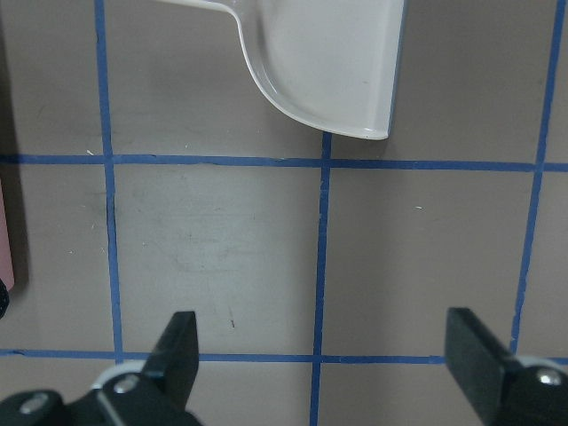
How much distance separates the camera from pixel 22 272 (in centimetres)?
47.7

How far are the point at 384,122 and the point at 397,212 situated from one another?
103 mm

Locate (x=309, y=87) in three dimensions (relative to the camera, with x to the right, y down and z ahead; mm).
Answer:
(19, -132, 441)

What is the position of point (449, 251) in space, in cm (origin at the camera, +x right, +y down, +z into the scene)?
(18.4, 4.6, 48.1)

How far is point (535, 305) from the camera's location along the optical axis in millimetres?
496

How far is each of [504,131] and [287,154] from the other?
0.788ft

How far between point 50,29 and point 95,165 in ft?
0.475

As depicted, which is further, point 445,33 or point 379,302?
point 379,302

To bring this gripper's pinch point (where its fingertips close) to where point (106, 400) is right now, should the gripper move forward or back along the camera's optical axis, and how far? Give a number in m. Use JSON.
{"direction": "back", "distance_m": 0.069}

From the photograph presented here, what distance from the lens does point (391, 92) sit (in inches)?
17.33

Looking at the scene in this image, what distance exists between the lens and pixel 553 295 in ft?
1.621

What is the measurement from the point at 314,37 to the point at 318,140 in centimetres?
10.6

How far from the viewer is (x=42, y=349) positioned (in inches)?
19.57

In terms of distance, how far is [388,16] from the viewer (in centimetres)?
42.8

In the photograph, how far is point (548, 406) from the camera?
8.1 cm

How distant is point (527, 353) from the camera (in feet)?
1.668

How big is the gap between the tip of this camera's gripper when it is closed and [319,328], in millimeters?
354

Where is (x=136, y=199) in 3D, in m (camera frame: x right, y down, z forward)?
(-0.173, -0.014, 0.463)

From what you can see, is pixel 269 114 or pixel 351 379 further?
pixel 351 379

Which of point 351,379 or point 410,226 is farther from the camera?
point 351,379

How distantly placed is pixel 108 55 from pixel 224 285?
27.9 cm

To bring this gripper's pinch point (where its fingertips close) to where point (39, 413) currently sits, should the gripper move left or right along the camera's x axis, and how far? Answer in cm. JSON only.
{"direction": "left", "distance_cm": 6.4}

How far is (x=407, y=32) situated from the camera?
0.434 meters

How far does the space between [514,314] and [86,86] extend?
55.2 centimetres

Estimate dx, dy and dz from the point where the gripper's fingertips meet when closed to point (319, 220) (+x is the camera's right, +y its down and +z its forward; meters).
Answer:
(0.020, -0.029, 0.312)
